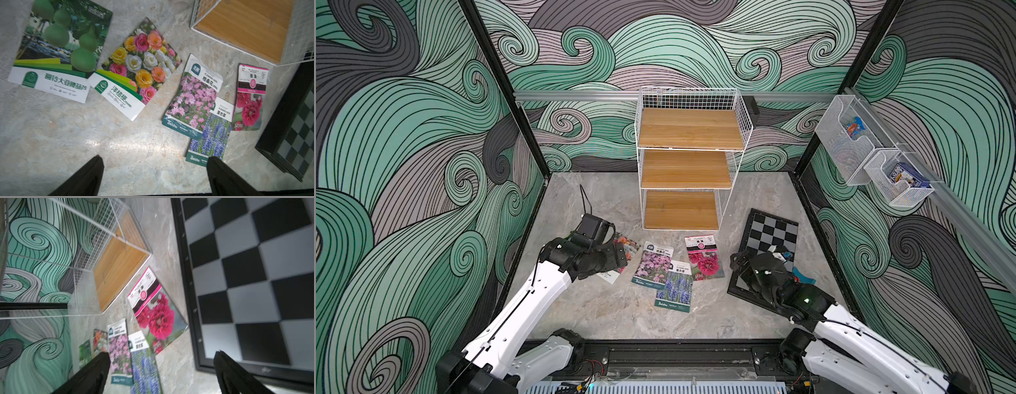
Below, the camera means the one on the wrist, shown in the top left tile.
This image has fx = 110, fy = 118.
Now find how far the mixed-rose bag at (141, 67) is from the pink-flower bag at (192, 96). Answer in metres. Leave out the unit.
0.136

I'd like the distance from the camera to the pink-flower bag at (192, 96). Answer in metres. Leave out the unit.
0.266

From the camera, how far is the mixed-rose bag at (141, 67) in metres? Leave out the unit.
0.236

